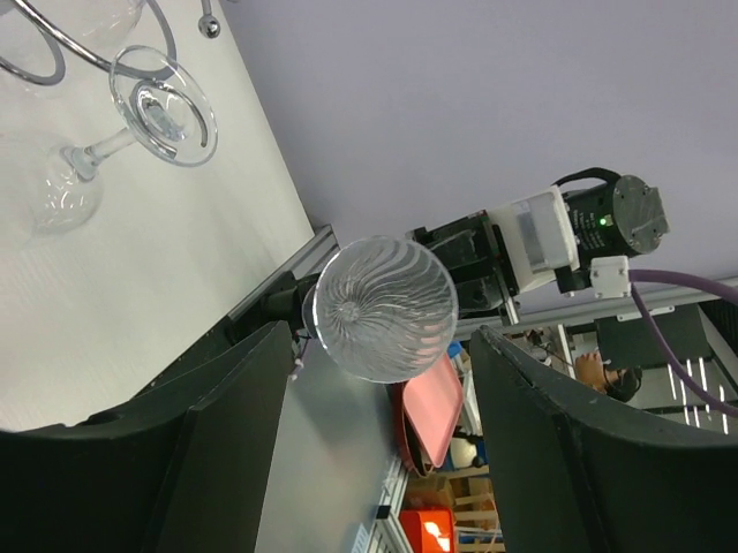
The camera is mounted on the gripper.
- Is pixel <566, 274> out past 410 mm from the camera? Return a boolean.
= False
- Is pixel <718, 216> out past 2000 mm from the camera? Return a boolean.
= False
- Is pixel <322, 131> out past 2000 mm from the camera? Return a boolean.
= False
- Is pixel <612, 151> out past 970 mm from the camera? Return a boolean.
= False
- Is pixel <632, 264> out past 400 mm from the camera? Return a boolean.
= True
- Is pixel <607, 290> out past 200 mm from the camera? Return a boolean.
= True
